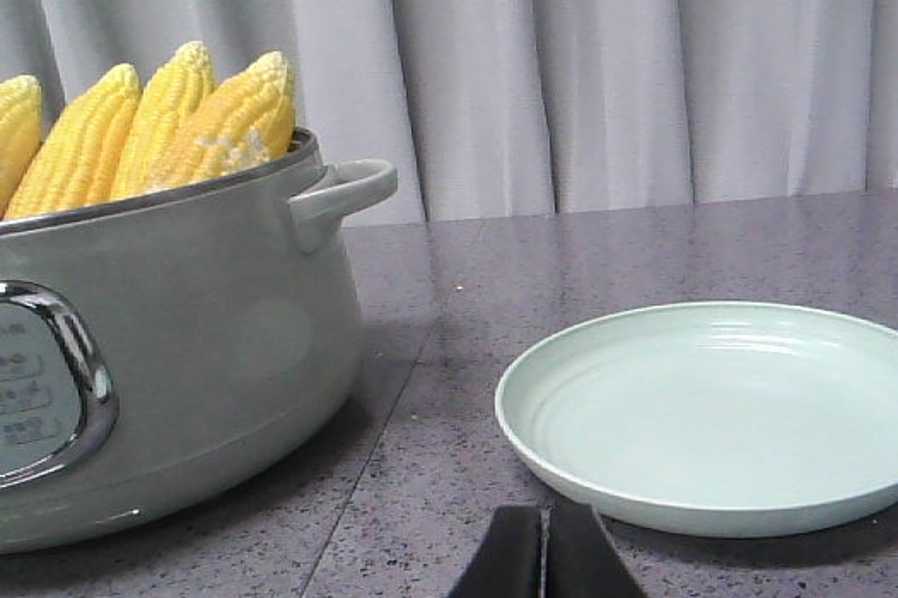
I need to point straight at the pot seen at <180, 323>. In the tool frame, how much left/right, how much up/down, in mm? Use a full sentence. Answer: Aligning the claw with the pot seen at <180, 323> in the tool frame takes 132 mm to the left and 30 mm down.
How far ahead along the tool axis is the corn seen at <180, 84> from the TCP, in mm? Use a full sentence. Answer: The approach-axis offset between the TCP and the corn seen at <180, 84> is 362 mm.
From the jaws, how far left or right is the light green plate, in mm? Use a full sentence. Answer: To be in line with the light green plate, the fingertips should slide 67 mm to the right.
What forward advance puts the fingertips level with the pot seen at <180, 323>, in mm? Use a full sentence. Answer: The approach depth from the fingertips to the pot seen at <180, 323> is about 196 mm.
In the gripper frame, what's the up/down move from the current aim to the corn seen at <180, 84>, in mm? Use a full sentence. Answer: Seen from the wrist camera, the corn seen at <180, 84> sits off the gripper axis vertically, at 44 mm up.
